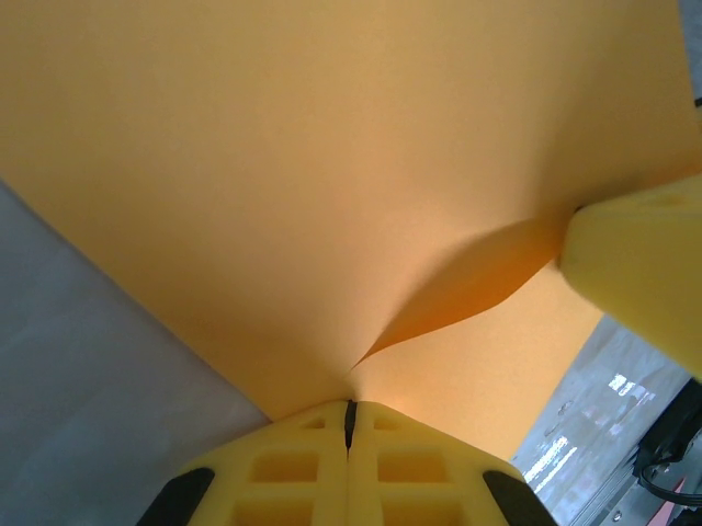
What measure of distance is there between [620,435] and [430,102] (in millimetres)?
252

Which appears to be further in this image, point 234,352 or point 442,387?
point 442,387

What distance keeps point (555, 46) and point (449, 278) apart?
1.79 inches

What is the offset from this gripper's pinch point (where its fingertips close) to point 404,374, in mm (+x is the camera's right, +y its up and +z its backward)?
(12, 11, -1)

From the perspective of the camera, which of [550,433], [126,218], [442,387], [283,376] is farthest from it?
[550,433]

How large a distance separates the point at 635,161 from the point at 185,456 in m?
0.124

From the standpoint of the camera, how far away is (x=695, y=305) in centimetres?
6.3

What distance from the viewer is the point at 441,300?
89 mm

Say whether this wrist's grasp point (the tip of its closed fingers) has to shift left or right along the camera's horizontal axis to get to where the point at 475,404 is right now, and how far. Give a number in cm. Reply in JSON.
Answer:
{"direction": "right", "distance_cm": 3.5}

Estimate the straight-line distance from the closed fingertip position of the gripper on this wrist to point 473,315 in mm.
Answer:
37

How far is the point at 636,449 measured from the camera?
29.0 centimetres

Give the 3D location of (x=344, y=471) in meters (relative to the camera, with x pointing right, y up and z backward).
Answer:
(0.000, -0.030, -0.063)

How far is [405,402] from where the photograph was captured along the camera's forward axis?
0.100 m

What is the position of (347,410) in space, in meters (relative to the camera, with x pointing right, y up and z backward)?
(0.001, -0.028, -0.084)

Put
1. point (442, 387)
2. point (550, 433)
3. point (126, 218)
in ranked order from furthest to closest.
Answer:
1. point (550, 433)
2. point (442, 387)
3. point (126, 218)

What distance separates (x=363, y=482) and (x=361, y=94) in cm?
5.4

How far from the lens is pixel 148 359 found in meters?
0.065

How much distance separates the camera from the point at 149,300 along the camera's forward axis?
0.061m

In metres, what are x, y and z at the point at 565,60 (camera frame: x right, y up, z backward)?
(0.040, 0.037, -0.077)

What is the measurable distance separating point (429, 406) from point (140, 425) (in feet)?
0.218

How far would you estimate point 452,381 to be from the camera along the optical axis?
10.6 cm

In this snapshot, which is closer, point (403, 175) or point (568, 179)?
point (403, 175)

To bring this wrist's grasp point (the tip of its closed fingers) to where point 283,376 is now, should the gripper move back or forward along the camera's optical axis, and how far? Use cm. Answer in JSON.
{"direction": "back", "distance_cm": 1.8}

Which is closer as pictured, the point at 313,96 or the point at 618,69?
the point at 313,96

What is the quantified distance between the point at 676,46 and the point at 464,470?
10.3 centimetres

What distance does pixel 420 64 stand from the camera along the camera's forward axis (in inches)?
2.48

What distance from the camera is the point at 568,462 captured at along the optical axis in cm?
19.6
